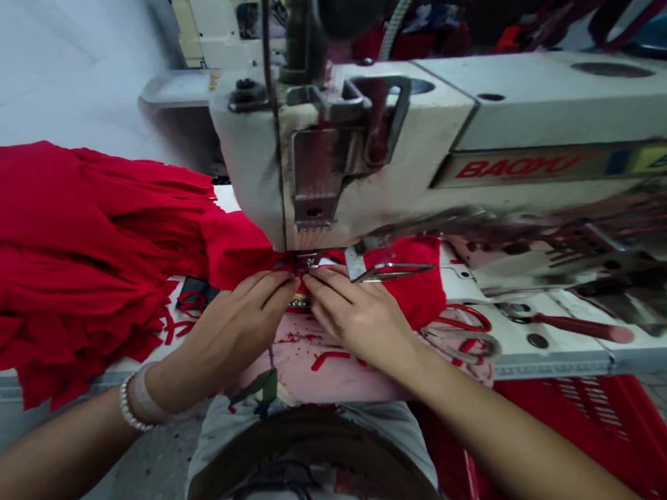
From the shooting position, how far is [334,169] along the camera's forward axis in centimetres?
8.8

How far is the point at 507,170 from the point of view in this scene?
0.107 metres

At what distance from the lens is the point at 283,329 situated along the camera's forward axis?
0.957ft

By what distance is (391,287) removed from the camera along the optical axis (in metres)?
0.256

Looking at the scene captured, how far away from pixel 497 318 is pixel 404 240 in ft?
0.752

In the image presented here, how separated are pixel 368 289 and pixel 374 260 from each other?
0.064 m

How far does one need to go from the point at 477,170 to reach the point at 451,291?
0.214 metres

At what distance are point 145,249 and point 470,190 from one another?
14.79 inches

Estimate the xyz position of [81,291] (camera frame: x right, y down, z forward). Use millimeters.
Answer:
(-281, 63, 186)

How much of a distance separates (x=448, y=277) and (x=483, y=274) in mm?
42

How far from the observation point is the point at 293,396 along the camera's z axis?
25.6 centimetres

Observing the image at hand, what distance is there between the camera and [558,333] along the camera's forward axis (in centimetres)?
38.7

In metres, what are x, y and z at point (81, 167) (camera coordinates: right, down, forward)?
(-0.321, -0.143, 0.215)

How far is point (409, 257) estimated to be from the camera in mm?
281

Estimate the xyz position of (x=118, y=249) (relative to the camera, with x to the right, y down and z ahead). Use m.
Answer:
(-0.299, -0.002, 0.244)

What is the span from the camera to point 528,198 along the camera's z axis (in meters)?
0.129

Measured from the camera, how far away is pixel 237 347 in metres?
0.157
